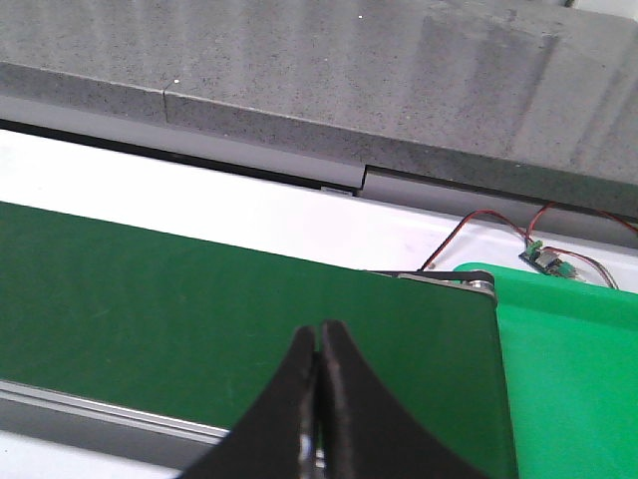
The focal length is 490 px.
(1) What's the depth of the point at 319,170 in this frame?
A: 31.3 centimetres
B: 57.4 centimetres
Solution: B
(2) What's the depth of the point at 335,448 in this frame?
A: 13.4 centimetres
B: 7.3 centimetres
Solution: B
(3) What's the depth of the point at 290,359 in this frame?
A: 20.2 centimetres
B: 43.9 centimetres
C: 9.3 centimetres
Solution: C
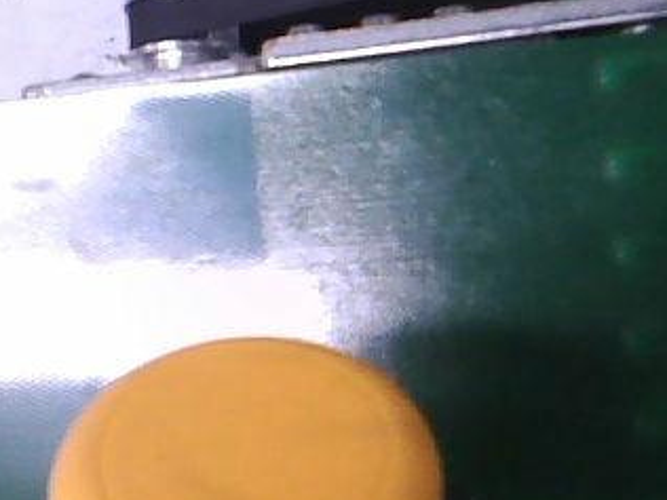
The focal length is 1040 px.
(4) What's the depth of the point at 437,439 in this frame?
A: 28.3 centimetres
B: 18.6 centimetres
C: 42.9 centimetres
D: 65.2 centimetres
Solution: B
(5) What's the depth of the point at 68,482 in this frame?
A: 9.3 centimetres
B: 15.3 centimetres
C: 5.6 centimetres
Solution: A
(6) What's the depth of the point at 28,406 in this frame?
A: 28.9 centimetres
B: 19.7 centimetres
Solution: B
